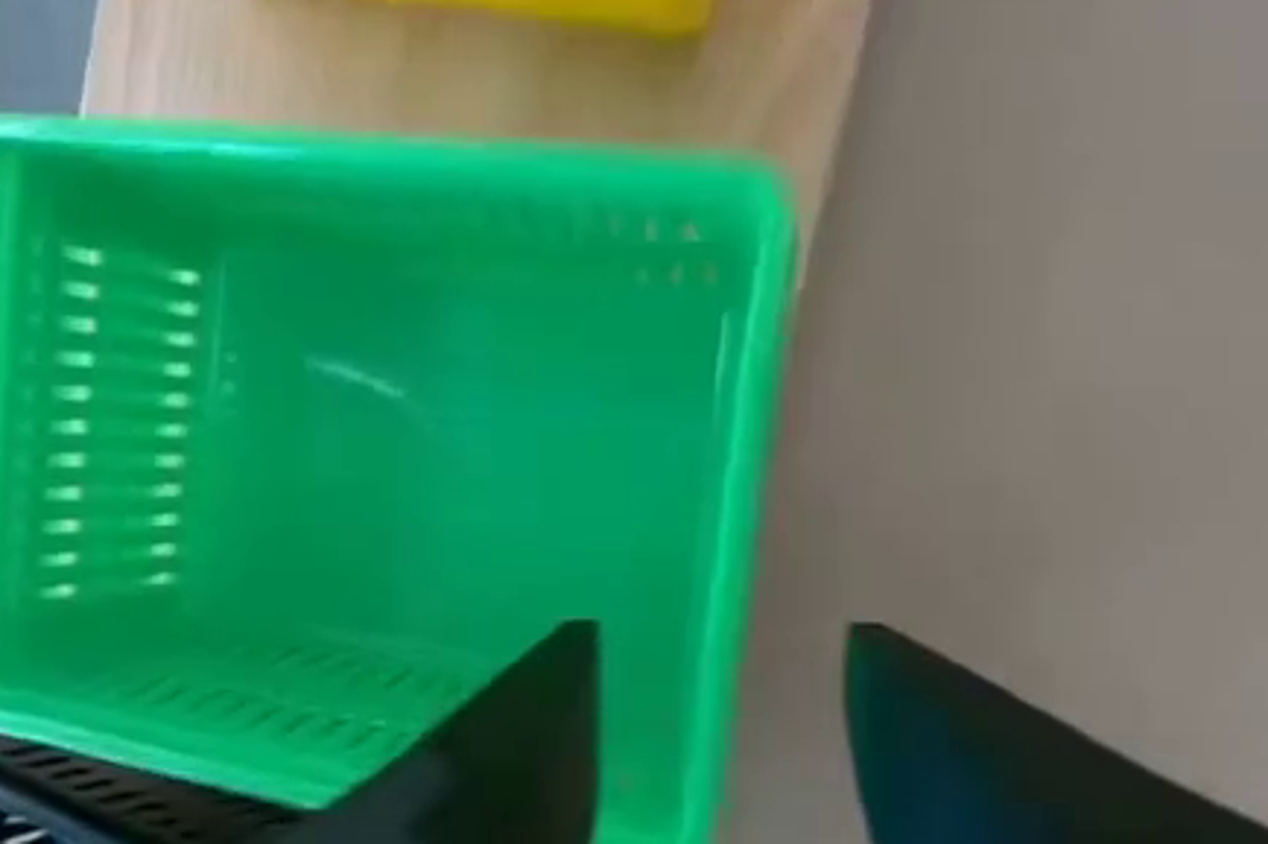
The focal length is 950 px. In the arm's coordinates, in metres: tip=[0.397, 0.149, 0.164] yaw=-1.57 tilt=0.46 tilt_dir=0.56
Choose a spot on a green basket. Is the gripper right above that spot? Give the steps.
Green basket: at (354, 474)
Going straight down, the gripper lands at: (820, 590)
Offset right in the image ≈ -0.110 m
Offset up in the image ≈ 0.029 m
Image right, in the arm's axes = (cos(yaw), sin(yaw)) = (cos(-1.57), sin(-1.57)) = (0.001, -1.000)
Image up, in the arm's axes = (-sin(yaw), cos(yaw)) = (1.000, 0.001)
Move = offset right × image right + offset up × image up = -0.110 × (0.001, -1.000) + 0.029 × (1.000, 0.001) = (0.029, 0.110) m
Goal = tip + move = (0.397, 0.149) + (0.029, 0.110) = (0.426, 0.259) m
Distance to move = √(0.029² + 0.110²) = 0.114 m
Lined up (within 0.02 m)? 0.114 ≥ 0.02, so no
